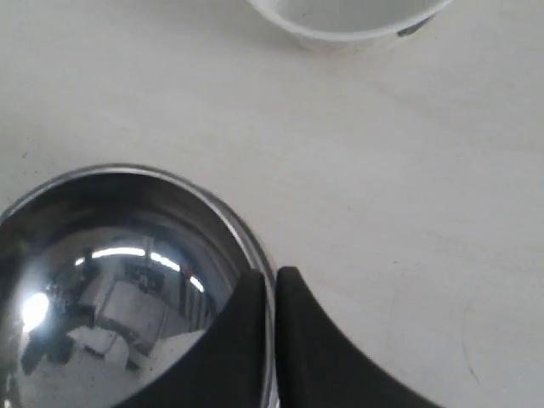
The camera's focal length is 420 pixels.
Only counting the approach direction, the white bowl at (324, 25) is forward of the fingertip plane by 18.7 centimeters.
For alignment with the white bowl, the direction of travel is right.
Looking through the wrist camera, the vertical separation between the gripper's forward line and the white bowl is 7.5 centimeters up.
